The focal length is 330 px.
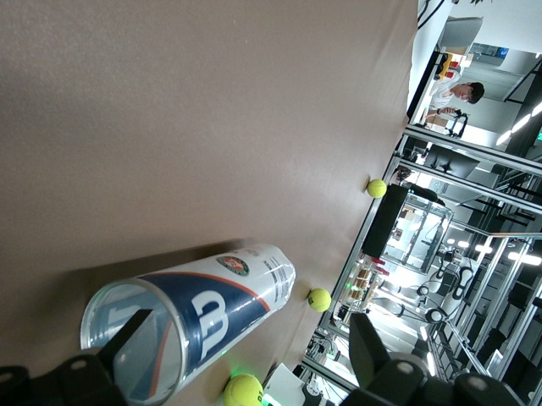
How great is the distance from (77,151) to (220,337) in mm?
141

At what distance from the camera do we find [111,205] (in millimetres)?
183

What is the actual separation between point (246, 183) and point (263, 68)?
0.346 feet

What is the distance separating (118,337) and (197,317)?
7.7 cm

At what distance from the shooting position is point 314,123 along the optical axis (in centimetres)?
42.6

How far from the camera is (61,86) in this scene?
135mm

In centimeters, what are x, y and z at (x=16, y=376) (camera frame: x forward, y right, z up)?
(9.9, -7.8, -5.1)

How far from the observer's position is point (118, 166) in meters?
0.176

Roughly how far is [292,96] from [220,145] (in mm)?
121

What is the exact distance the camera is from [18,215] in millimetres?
140

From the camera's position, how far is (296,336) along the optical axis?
3.537 feet

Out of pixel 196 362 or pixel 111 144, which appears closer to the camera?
pixel 111 144

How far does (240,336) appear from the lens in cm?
24.7

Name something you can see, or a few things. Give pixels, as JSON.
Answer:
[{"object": "person", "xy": [456, 92]}]

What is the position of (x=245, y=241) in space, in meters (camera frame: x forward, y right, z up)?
(0.375, -0.033, -0.040)

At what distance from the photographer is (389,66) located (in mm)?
713

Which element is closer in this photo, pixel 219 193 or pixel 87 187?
pixel 87 187
